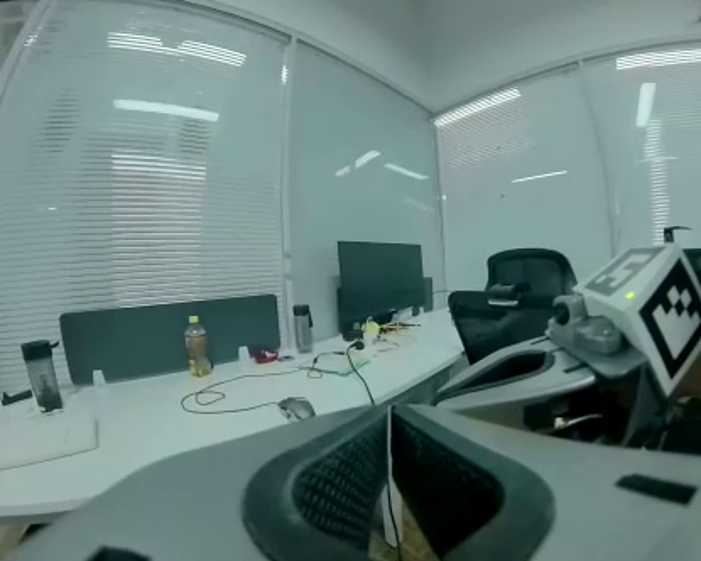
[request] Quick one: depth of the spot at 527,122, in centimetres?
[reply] 127.9
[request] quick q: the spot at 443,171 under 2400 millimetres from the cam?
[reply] Yes
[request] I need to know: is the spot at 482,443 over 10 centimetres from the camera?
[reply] No
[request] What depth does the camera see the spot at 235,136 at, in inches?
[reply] 39.1
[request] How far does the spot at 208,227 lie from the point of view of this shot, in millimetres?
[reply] 950
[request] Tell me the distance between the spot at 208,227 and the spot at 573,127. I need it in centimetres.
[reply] 204.4
